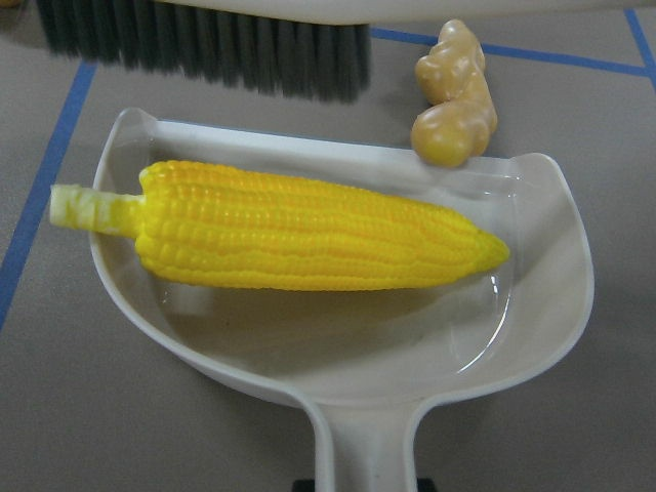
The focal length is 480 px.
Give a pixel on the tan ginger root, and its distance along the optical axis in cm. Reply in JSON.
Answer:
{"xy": [453, 97], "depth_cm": 28.8}

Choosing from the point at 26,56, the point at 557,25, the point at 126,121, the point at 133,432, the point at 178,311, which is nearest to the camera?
the point at 133,432

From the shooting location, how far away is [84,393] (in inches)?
8.11

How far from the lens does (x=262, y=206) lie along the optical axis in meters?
0.187

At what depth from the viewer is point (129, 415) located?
8.04 inches

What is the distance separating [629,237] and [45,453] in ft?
1.058

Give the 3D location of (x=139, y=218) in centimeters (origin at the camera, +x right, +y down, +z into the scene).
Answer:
(-6.9, -1.1, 17.5)

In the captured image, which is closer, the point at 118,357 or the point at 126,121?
the point at 118,357

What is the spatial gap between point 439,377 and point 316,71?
5.84 inches

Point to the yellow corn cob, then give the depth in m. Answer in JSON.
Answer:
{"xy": [309, 227], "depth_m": 0.191}

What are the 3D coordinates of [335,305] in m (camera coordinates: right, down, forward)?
(0.004, 0.028, 0.236)

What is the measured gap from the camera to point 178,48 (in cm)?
16.1

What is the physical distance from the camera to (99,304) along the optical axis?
22.4cm

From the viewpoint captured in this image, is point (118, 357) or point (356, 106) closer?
point (118, 357)

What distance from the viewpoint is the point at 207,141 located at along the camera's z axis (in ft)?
0.866

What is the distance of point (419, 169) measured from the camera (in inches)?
10.90

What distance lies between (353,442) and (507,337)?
13.1 centimetres

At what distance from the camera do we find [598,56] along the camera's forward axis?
35.9cm

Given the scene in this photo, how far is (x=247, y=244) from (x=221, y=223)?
1.2 cm
